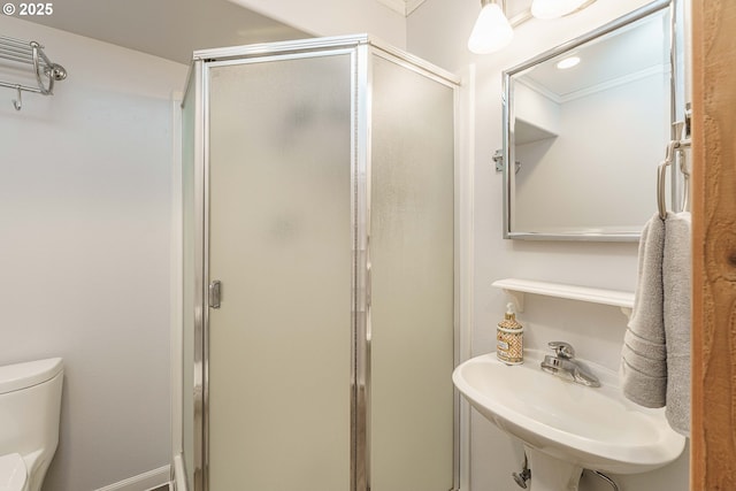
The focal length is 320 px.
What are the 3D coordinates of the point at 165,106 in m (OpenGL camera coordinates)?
(-1.04, 0.71, -1.63)

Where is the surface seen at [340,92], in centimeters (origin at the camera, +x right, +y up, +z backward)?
(-9, 53, -110)

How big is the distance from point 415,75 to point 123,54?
1420 millimetres

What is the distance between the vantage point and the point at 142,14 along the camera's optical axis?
127 centimetres

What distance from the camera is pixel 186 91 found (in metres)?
1.44

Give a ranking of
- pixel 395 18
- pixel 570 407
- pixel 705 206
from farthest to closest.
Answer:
1. pixel 395 18
2. pixel 570 407
3. pixel 705 206

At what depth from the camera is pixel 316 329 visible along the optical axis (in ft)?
3.71

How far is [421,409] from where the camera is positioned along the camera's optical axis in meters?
1.30

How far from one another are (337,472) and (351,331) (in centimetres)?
50

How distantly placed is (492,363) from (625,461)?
49cm

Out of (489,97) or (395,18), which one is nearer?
(489,97)

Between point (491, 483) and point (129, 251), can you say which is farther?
point (129, 251)

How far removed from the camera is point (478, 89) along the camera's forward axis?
135cm

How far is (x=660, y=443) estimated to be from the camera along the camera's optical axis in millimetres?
730

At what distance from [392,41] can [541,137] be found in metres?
1.04

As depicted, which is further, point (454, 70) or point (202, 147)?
point (454, 70)

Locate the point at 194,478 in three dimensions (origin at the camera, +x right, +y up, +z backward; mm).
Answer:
(-635, -857, -1163)

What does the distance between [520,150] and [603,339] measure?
70cm

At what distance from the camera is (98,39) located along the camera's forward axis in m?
1.47

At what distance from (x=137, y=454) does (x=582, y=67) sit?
2.53 metres

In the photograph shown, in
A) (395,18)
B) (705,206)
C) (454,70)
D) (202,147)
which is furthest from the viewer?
(395,18)

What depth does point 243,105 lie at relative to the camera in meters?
1.14

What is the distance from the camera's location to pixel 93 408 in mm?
1493
